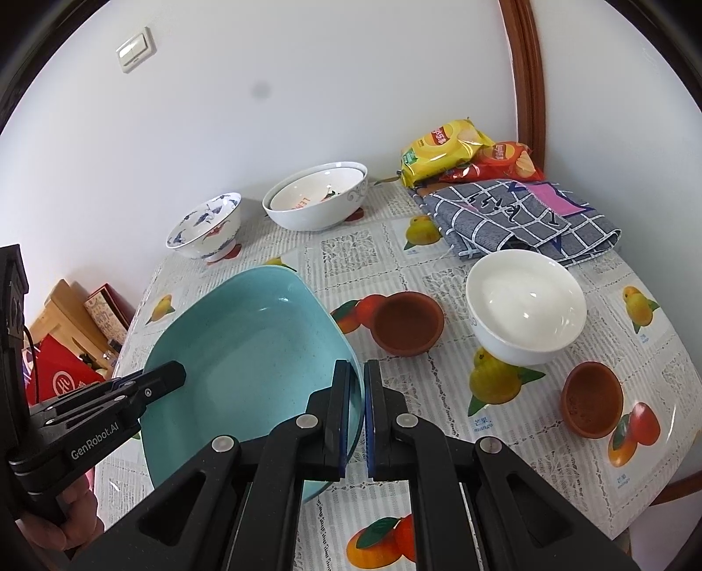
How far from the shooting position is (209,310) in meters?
0.166

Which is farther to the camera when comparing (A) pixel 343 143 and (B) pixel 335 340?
(A) pixel 343 143

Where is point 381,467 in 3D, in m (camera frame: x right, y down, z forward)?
(0.007, 0.046, 0.063)

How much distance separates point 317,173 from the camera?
0.510m

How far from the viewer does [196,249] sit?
1.363ft

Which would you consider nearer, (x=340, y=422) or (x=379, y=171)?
(x=340, y=422)

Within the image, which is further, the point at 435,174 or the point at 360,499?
the point at 435,174

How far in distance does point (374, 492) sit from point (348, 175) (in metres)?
0.501

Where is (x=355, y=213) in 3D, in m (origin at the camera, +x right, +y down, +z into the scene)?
(-0.002, -0.155, 0.472)

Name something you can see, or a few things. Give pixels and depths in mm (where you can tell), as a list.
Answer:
- plain white bowl (524, 302): 246 mm
- red bag (57, 377)
- folded checked cloth (521, 219): 320 mm

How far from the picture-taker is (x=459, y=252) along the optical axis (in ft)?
1.034

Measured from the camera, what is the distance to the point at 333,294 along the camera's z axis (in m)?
0.343

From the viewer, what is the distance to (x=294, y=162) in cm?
51.3

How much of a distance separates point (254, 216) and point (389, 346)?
18.83 inches

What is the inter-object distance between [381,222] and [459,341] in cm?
23.3

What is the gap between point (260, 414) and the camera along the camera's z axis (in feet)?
0.454

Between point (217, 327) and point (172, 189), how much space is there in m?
0.536

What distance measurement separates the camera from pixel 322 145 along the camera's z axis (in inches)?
19.57
